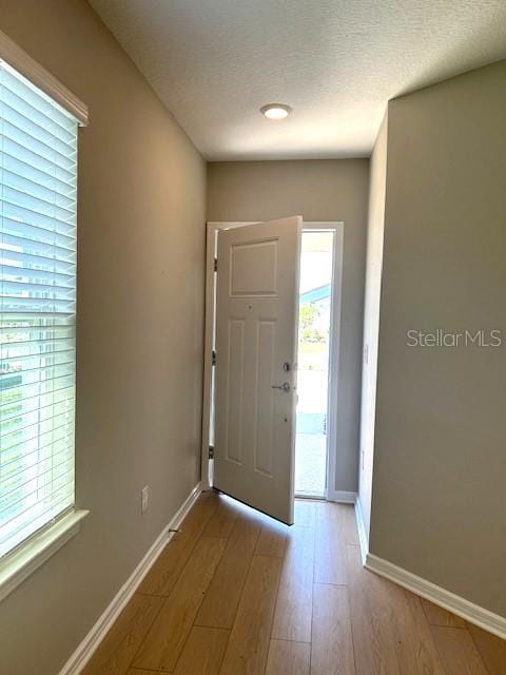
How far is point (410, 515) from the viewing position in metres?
2.22

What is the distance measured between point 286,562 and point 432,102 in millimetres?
2448

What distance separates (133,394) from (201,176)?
1.76 metres

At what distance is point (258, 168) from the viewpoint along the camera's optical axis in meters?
3.22

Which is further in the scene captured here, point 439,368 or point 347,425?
point 347,425

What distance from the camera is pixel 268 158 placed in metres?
3.17

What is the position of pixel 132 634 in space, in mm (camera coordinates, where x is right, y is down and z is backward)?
(-494, 1214, -1827)

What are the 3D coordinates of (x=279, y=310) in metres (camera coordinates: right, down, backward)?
(0.17, -0.17, -2.85)

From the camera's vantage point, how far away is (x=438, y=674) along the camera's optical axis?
5.48 ft

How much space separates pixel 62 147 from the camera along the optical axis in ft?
4.86

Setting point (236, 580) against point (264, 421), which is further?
point (264, 421)

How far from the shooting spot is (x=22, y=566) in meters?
1.29

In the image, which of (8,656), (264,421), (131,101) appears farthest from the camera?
(264,421)

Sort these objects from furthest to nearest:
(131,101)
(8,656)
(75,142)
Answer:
1. (131,101)
2. (75,142)
3. (8,656)

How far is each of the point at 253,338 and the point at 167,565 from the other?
4.75 feet

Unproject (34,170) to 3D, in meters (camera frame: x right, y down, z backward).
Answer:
(-0.66, -0.50, -1.35)

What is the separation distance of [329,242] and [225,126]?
2.29 meters

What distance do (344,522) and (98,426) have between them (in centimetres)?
187

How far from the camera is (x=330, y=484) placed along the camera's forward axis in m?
3.24

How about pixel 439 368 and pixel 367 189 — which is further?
pixel 367 189

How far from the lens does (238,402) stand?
3117mm

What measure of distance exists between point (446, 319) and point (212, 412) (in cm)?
185

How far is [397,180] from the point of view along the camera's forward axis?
2230mm
